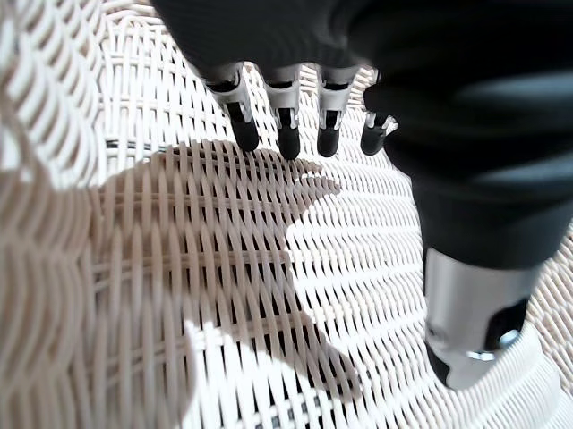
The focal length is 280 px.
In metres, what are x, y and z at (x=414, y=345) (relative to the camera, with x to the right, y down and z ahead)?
(0.069, 0.066, 0.160)

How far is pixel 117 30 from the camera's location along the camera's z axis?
15.8 centimetres

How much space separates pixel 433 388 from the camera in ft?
0.50

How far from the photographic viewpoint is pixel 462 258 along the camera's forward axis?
62mm

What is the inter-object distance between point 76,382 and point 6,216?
0.05 metres

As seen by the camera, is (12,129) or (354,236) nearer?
(12,129)

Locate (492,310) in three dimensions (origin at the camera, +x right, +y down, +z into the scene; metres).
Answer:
(0.048, 0.019, 0.067)

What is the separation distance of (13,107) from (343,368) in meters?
0.15

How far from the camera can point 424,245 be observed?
70mm

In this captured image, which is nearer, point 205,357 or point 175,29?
point 175,29

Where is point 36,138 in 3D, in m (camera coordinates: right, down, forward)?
(-0.076, -0.027, 0.083)

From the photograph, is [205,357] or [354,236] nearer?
[205,357]

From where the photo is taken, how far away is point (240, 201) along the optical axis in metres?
0.14

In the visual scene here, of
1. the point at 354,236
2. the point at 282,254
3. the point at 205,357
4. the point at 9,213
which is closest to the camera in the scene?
the point at 9,213

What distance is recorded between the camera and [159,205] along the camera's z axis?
121mm

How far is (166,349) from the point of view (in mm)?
97

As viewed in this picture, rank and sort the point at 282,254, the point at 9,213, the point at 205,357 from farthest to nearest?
the point at 282,254, the point at 205,357, the point at 9,213

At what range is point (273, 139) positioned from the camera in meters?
0.19

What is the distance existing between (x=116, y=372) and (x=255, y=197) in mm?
97

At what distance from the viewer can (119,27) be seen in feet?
0.52

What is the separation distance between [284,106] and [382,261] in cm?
11.2

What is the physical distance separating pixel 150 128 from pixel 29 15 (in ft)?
0.18

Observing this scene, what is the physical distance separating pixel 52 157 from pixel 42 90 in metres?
0.02
